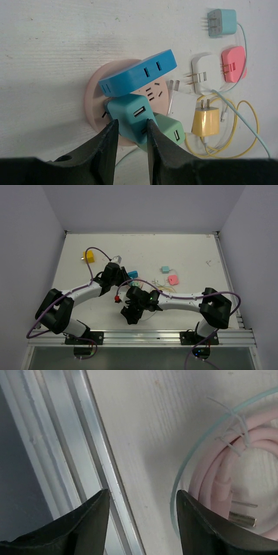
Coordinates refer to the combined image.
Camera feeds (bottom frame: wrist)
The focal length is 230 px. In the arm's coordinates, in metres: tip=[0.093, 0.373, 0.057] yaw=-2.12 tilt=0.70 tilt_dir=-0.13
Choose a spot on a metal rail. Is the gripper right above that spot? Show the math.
Metal rail: at (63, 411)
Spot straight below the gripper: (161, 475)
Offset right in the picture ≈ -0.088 m
Offset up in the picture ≈ 0.052 m
Picture right, in the arm's axes = (cos(yaw), sin(yaw)) = (cos(-2.12), sin(-2.12)) = (-0.522, -0.853)
Picture up, in the arm's axes = (-sin(yaw), cos(yaw)) = (0.853, -0.522)
Move = offset right · picture right + offset up · picture up = -0.088 · (-0.522, -0.853) + 0.052 · (0.853, -0.522) = (0.090, 0.048) m
Target = tip + move = (0.093, 0.373) + (0.090, 0.048) = (0.183, 0.421) m
Length of the move = √(0.090² + 0.048²) = 0.102 m
Lined up (within 0.02 m)? 0.102 ≥ 0.02, so no
